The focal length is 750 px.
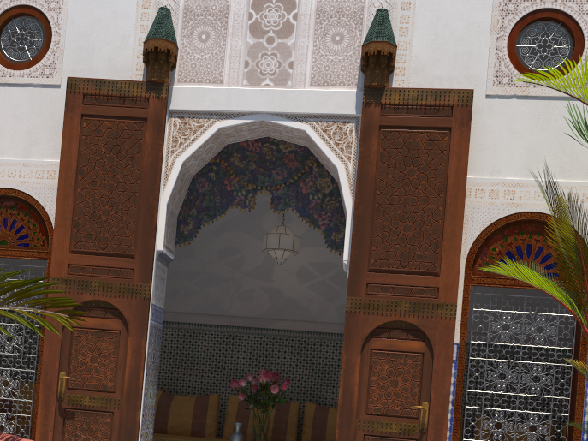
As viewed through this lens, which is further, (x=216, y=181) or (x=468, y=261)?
(x=216, y=181)

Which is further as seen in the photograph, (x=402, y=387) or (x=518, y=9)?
(x=518, y=9)

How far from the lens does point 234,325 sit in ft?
21.1

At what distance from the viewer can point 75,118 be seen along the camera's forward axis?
14.3 ft

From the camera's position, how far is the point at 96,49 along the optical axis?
4.55 metres

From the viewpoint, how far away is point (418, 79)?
4.35 m

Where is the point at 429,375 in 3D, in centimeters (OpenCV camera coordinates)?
(71, 80, 391)

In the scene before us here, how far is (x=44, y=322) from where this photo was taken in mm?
3305

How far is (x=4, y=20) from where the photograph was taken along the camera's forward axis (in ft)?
15.2

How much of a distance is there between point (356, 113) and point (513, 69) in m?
0.85

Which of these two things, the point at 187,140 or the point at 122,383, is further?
the point at 187,140

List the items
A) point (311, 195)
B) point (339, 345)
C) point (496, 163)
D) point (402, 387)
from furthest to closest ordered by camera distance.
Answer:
point (339, 345) → point (311, 195) → point (496, 163) → point (402, 387)

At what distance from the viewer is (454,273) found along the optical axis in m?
4.02

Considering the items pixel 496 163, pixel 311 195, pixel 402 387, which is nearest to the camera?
pixel 402 387

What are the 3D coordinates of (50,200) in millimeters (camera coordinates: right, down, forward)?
(-1401, -117, 4357)

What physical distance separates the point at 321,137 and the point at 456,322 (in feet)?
4.10

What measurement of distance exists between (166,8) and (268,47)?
0.62m

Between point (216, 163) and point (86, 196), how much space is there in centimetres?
82

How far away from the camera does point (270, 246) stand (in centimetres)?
557

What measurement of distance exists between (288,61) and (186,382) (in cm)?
307

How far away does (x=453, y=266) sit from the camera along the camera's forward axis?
4.02m

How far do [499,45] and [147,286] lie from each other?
2.28m

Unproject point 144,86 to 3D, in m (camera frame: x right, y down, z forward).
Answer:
(-0.84, -0.73, 4.39)
